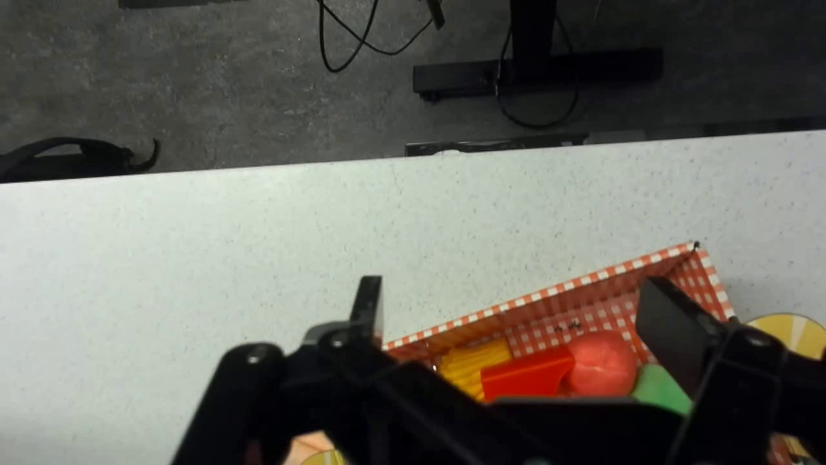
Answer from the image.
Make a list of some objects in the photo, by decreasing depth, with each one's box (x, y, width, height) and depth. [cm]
- black bag: [0, 138, 161, 45], 145.0 cm
- black metal stand: [413, 0, 250, 101], 112.2 cm
- red checkered box: [383, 242, 351, 123], 37.2 cm
- red toy peach: [567, 331, 71, 66], 32.4 cm
- yellow round object: [747, 313, 79, 144], 25.3 cm

